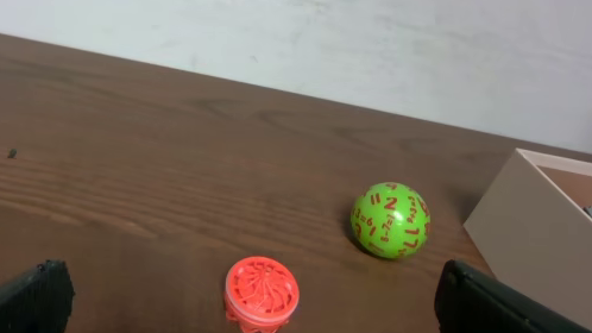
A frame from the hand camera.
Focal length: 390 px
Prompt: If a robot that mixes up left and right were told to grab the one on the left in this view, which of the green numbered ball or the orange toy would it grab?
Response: the green numbered ball

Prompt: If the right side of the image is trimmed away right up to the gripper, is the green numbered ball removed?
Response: yes

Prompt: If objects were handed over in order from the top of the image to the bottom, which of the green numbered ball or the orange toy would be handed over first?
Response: the green numbered ball

